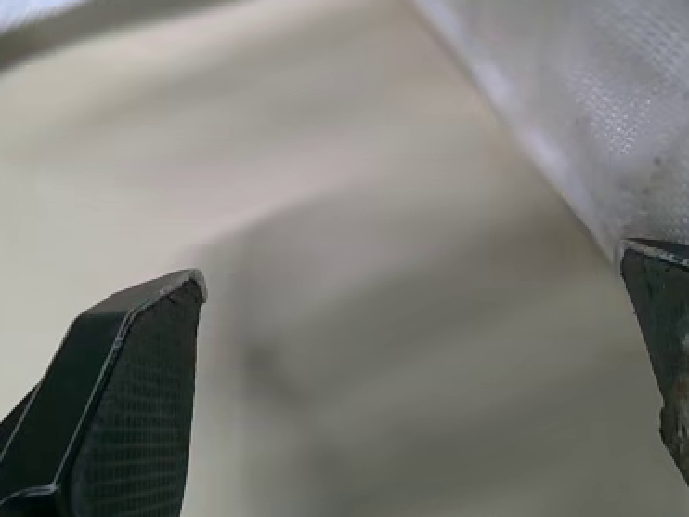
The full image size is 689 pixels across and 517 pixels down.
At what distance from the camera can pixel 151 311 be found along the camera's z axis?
83mm

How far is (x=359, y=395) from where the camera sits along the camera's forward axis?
11.2 centimetres

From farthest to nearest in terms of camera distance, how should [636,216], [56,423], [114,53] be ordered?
[114,53] > [636,216] > [56,423]

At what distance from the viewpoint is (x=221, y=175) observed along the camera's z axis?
0.130m

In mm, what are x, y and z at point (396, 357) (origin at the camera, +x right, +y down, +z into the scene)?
(8, 15, 114)

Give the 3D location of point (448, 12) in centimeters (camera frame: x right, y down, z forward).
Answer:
(1.9, -4.6, 13.1)

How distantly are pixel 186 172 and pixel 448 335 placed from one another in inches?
2.16

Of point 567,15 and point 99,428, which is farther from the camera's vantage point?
point 567,15

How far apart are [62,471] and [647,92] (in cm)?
8.2

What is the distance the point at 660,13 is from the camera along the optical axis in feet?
0.289

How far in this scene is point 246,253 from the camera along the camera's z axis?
12.5 cm

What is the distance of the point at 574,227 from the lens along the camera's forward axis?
4.71 inches

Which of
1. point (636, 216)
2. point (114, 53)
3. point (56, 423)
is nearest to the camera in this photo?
point (56, 423)

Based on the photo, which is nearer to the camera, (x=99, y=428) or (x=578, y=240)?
(x=99, y=428)

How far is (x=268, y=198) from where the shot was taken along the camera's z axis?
12.7cm

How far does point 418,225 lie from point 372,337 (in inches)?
0.82

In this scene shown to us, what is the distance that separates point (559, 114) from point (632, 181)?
0.021 m

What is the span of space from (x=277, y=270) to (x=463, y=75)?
4.9cm

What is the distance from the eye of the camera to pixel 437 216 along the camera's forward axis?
4.83 inches

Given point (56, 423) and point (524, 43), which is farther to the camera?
point (524, 43)

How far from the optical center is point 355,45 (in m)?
0.133

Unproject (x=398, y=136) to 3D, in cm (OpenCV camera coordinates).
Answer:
(1.0, -2.2, 12.8)

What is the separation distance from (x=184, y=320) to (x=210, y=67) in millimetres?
60
